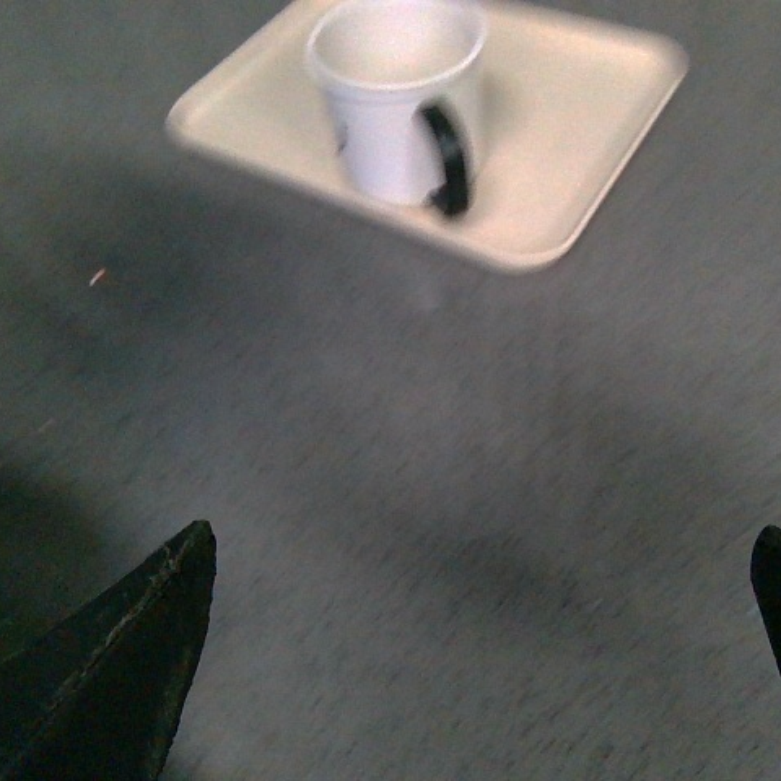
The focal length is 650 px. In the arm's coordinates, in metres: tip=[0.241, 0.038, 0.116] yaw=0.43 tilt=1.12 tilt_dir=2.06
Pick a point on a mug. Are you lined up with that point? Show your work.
Mug: pixel (396, 64)
Where the gripper would land if lowered straight down: (495, 716)
Gap right in the picture ≈ -0.043 m
Gap up in the picture ≈ 0.329 m
Picture right, in the arm's axes = (cos(yaw), sin(yaw)) = (cos(0.43), sin(0.43)) = (0.909, 0.417)
Picture up, in the arm's axes = (-sin(yaw), cos(yaw)) = (-0.417, 0.909)
Move = gap right * picture right + gap up * picture up = -0.043 * (0.909, 0.417) + 0.329 * (-0.417, 0.909) = (-0.176, 0.281) m
New position = tip + move = (0.241, 0.038) + (-0.176, 0.281) = (0.065, 0.319) m
Length of the move = sqrt((-0.176)^2 + 0.281^2) = 0.332 m
Lined up (within 0.02 m)? 0.332 >= 0.02, so no
